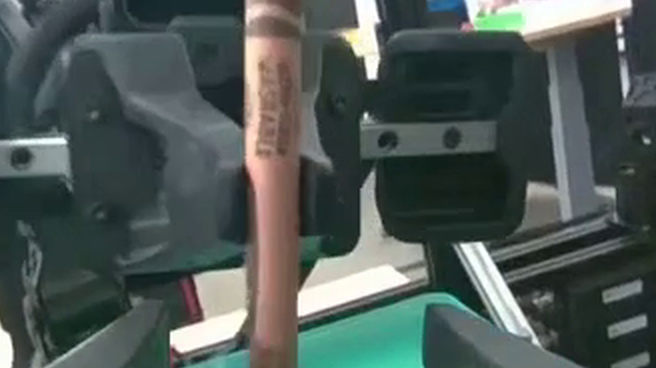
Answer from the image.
In camera coordinates, pixel <423, 131> has a depth of 19.5 cm.
Relative to the camera, pixel <579, 193> sits at a depth of 238.7 cm.
Of the pair pixel <201, 217> and pixel <409, 89>, the one farther out is pixel <409, 89>.
Judging by eye, pixel <133, 343> is 8.3 cm from the camera.
